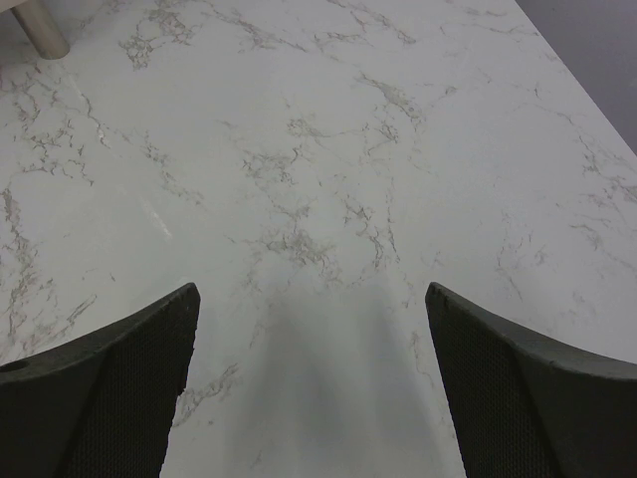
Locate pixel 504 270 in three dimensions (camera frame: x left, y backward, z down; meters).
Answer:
(-0.112, -0.231, 0.018)

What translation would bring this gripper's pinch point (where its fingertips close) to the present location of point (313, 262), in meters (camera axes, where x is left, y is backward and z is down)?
(0.000, -0.082, -0.007)

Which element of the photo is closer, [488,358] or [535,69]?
[488,358]

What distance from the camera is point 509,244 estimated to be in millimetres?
240

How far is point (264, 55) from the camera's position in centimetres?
33.6

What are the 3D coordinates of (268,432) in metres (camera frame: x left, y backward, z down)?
(0.023, -0.183, 0.091)

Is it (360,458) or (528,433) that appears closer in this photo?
(528,433)

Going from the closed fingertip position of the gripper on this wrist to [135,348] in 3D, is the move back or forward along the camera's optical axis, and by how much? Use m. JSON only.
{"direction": "back", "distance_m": 0.052}

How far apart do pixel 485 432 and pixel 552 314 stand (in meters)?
0.148

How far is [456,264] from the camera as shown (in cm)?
23.2

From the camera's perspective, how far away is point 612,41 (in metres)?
0.326

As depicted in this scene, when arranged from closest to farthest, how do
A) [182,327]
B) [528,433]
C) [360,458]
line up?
[528,433]
[182,327]
[360,458]

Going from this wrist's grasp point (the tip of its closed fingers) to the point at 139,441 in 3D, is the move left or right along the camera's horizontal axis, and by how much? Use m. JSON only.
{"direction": "left", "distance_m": 0.044}

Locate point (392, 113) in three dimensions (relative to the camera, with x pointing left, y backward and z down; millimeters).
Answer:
(-59, -301, -98)

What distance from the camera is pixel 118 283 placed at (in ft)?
0.728

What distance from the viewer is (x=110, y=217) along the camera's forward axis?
24.5 cm

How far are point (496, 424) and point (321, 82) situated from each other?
0.287m

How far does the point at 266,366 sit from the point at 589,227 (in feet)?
0.725

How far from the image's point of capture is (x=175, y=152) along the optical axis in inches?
10.82

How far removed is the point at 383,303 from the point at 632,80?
28.8cm

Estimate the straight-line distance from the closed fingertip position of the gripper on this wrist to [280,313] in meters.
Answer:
0.071

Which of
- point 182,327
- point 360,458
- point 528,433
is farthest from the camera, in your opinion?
point 360,458

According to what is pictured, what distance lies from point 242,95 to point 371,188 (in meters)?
0.134

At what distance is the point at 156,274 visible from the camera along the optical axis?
0.225 metres

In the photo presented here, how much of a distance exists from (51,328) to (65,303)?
15 mm

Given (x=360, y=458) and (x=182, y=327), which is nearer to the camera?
(x=182, y=327)

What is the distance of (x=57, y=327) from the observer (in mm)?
208
